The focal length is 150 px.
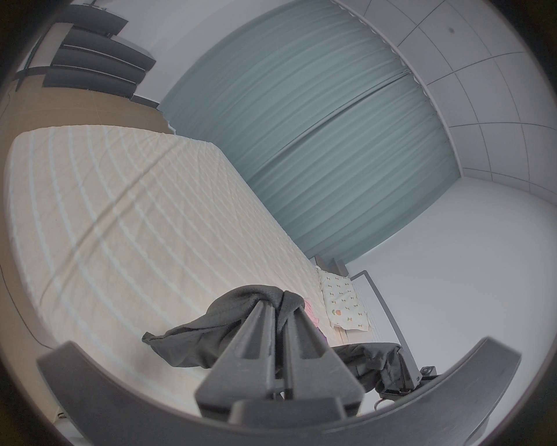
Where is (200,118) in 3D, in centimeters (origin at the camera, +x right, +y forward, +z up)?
(-93.0, 145.9, 125.7)

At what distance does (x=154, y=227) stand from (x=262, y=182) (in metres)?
1.36

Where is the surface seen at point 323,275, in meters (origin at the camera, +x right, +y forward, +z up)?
(0.463, 1.459, -0.536)

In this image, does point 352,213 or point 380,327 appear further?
point 352,213

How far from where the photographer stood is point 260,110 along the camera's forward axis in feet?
4.56

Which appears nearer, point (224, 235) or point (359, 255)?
point (224, 235)

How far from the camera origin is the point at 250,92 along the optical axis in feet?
4.35

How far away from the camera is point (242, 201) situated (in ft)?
3.47

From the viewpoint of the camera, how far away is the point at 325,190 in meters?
1.60

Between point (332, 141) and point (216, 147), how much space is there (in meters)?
1.17

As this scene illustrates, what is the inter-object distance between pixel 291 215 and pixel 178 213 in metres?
1.34

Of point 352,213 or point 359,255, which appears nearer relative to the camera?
point 352,213

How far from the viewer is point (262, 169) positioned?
62.67 inches

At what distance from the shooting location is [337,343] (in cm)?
87.7

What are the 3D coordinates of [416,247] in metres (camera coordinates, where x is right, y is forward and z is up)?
(1.511, 1.272, -0.268)

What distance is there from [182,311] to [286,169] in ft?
5.00

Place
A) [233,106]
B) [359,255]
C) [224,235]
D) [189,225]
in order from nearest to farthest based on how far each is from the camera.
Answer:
[189,225] < [224,235] < [233,106] < [359,255]

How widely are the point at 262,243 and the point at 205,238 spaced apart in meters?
0.43

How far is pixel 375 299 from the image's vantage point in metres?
1.17

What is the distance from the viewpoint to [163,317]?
26.5 cm

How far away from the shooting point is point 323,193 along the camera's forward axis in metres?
1.61

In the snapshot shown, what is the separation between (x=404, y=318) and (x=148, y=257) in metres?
1.59

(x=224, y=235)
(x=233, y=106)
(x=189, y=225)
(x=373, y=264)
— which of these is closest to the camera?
(x=189, y=225)
